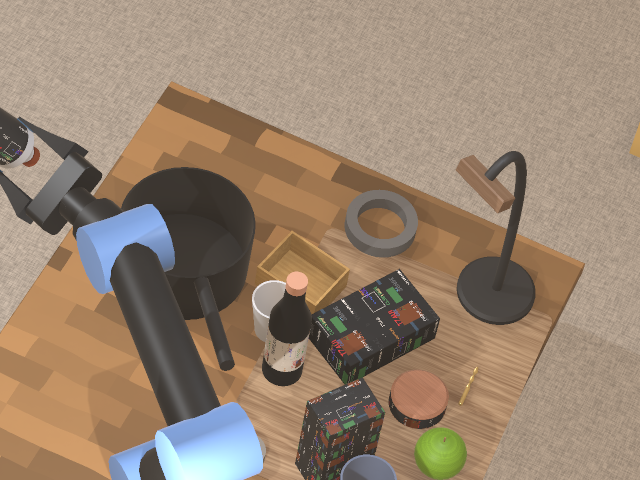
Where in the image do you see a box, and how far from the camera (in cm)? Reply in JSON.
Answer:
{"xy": [373, 327], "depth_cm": 350.1}

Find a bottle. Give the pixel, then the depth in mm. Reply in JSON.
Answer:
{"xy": [288, 334], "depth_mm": 3379}

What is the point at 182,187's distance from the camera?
3596 millimetres

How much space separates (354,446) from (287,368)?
19.4 centimetres

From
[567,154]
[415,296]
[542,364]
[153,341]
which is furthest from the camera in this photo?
[567,154]

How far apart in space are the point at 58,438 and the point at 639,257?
1.610 m

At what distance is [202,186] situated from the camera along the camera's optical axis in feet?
11.778

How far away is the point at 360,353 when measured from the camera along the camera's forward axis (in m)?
3.472

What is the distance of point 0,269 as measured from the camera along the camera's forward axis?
4475mm

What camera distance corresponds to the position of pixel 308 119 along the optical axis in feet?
15.610

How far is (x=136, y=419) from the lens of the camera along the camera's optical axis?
3.435 metres

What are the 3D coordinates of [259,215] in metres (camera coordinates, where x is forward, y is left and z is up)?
(3.667, 0.093, 0.038)

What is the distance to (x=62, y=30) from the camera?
15.825ft

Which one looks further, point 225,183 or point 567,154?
point 567,154

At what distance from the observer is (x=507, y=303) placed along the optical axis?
3.597 metres

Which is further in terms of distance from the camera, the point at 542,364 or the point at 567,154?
the point at 567,154

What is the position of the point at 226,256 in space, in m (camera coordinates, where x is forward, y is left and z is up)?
(3.611, 0.141, -0.025)

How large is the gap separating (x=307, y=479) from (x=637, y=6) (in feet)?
6.409

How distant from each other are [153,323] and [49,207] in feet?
0.961
